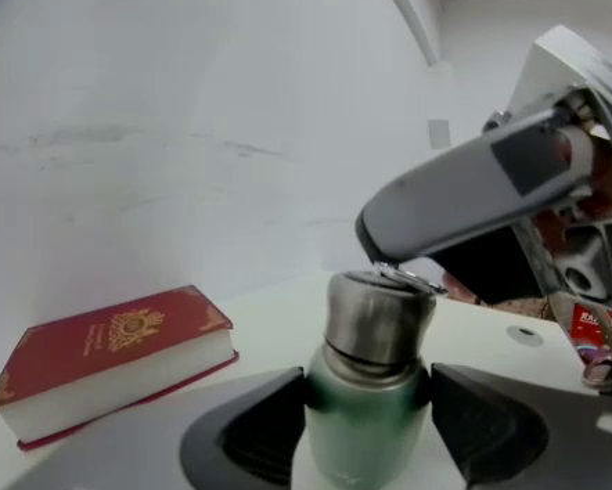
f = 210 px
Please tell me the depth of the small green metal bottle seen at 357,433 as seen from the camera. The small green metal bottle seen at 357,433 is at a depth of 8.1 cm.
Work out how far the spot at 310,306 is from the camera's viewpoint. Seen from the camera, the spot at 310,306 lies at a depth of 37.7 cm.
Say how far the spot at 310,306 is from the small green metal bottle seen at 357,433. The straight-line distance between the spot at 310,306 and the small green metal bottle seen at 357,433 is 29.6 cm.
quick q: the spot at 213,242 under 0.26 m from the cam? no
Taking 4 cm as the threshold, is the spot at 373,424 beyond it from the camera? yes
